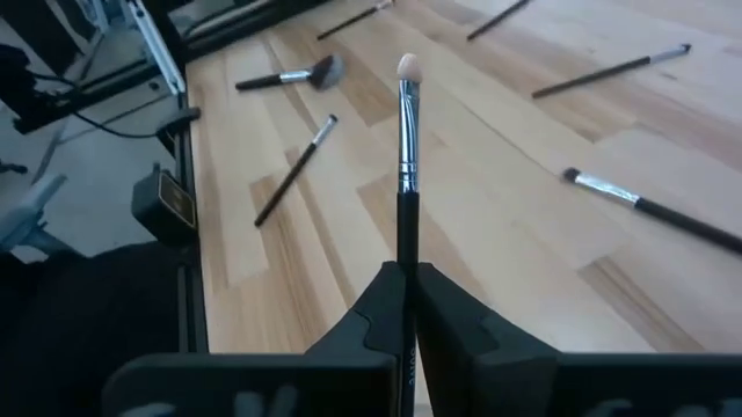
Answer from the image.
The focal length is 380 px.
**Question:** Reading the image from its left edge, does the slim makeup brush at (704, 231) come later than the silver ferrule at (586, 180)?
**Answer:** yes

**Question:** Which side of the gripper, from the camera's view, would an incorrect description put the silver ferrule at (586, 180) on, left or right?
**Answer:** left

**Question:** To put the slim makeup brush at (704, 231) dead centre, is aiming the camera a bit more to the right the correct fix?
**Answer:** yes

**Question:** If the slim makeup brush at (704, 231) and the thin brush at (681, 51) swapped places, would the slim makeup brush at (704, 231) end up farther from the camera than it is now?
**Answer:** yes

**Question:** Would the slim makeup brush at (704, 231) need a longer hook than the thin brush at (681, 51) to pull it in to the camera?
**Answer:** no

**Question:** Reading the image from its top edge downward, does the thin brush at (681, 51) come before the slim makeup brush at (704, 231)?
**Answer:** yes

